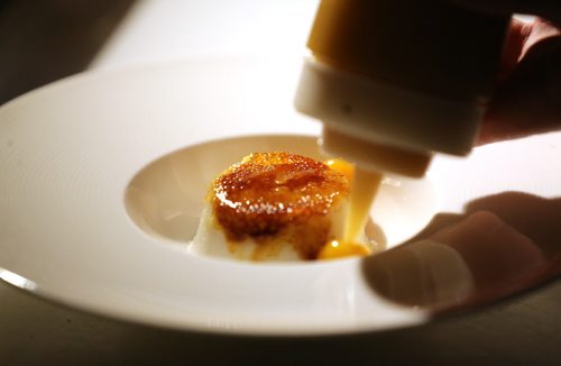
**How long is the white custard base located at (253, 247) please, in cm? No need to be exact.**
6

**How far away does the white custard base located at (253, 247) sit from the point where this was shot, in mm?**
382

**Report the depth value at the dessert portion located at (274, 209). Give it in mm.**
381

